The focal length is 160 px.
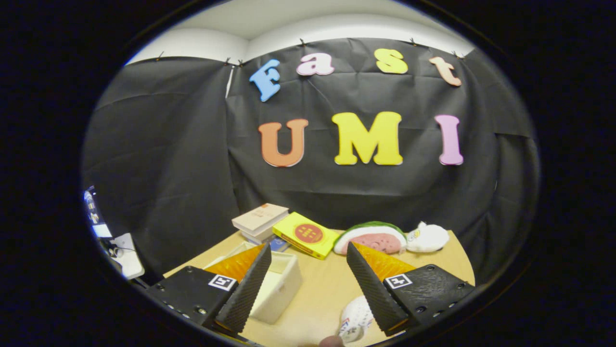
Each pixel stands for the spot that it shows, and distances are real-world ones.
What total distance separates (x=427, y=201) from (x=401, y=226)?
223 mm

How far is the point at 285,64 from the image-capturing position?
2.702 feet

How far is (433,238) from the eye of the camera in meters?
0.407

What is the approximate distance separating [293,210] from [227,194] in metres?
0.504

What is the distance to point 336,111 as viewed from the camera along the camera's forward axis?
781 millimetres

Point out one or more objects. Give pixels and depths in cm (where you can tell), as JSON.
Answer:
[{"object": "white plush toy", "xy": [427, 237], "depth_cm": 42.7}, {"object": "watermelon-slice plush", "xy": [370, 236], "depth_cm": 50.8}, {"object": "white storage box", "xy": [281, 284], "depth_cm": 27.6}, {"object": "white shoe", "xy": [356, 320]}, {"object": "red disc", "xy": [305, 234], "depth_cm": 60.1}, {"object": "wooden table", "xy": [327, 289], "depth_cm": 35.9}]

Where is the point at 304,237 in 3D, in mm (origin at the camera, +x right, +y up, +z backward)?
(-33, -285, -583)

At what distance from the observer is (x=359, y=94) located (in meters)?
0.717

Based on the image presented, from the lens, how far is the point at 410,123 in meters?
0.655

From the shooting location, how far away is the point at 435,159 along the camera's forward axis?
627mm

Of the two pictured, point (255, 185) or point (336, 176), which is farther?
point (255, 185)

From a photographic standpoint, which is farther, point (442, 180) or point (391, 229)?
point (442, 180)

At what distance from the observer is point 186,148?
714 mm

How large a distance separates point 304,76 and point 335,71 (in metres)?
0.205

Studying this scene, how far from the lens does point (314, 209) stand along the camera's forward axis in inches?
35.65

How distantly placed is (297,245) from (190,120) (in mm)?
1047

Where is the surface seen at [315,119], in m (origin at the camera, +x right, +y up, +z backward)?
(0.016, 0.369, -0.833)
